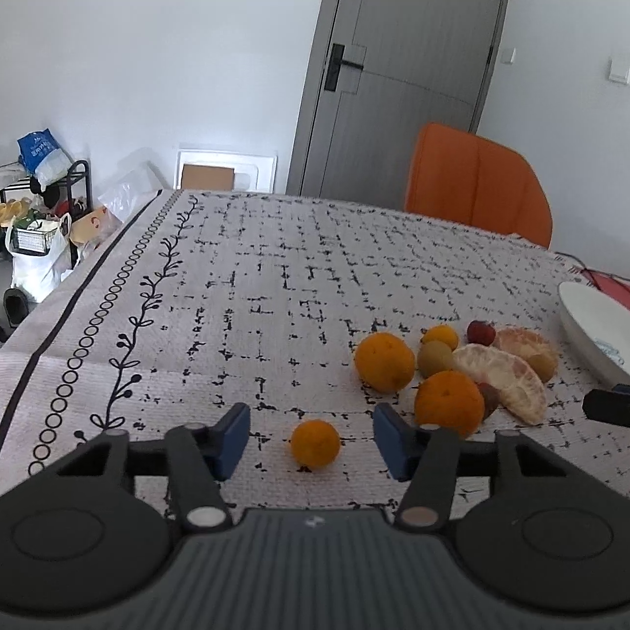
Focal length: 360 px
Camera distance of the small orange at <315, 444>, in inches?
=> 6.8 inches
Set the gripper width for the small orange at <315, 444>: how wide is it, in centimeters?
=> 2.6 centimeters
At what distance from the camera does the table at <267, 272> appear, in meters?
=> 0.320 meters
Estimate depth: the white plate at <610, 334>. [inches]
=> 14.1 inches
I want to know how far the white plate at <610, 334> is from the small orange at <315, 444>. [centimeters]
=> 43.1 centimeters
